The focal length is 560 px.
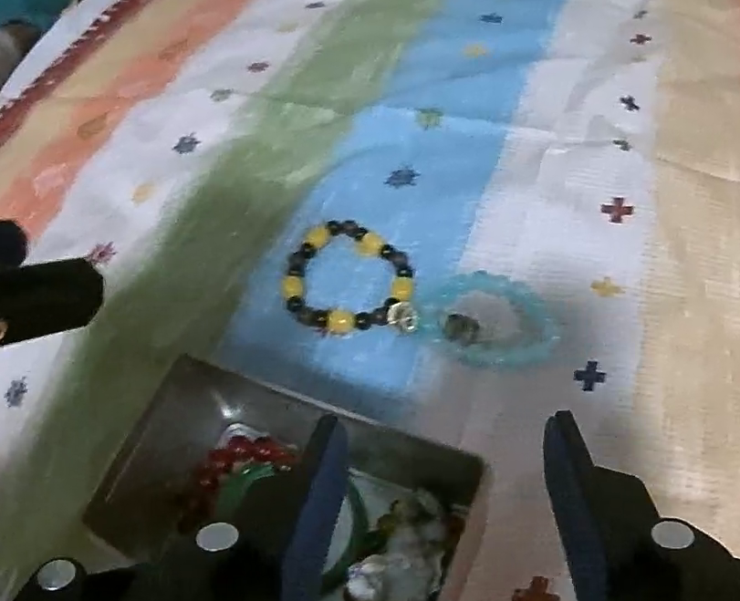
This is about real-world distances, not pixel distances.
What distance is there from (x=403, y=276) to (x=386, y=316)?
28 millimetres

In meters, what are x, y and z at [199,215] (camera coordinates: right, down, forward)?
(-0.120, -0.058, 0.376)

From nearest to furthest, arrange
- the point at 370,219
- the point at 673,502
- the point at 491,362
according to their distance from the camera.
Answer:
the point at 673,502
the point at 491,362
the point at 370,219

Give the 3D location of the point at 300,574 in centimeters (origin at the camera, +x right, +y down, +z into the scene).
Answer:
(-1.2, 4.3, 8.1)

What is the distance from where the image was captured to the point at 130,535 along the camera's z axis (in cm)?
21.2

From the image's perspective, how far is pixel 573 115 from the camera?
1.227 ft

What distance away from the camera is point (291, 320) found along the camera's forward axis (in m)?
0.316

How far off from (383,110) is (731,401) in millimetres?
314

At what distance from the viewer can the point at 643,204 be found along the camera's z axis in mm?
317

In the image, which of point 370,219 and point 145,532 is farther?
point 370,219

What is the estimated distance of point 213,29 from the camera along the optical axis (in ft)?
1.789

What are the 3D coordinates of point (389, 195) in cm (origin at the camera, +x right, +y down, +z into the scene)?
(1.2, -6.8, 36.2)

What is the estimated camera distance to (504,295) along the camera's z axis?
301 mm

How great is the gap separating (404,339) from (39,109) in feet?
1.676

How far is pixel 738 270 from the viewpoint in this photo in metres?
0.281

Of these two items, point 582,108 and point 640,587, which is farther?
point 582,108

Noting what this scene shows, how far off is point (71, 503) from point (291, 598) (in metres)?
0.249

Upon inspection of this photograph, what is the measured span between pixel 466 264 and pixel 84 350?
240mm

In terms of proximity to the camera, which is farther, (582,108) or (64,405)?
(582,108)

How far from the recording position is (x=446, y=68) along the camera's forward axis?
43.5 centimetres

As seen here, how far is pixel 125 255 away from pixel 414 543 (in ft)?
0.880

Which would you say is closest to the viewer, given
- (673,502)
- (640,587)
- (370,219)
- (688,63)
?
(640,587)

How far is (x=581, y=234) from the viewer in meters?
0.313
